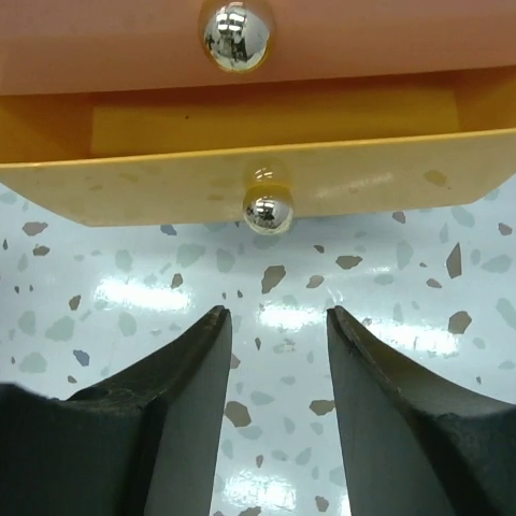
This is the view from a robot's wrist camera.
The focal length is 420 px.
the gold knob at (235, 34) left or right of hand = left
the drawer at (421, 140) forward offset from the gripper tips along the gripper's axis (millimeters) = 50
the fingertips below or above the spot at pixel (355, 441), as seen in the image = above
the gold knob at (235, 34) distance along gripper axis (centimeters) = 4.8
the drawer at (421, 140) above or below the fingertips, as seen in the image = above
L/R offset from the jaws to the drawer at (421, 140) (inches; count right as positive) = 2.0
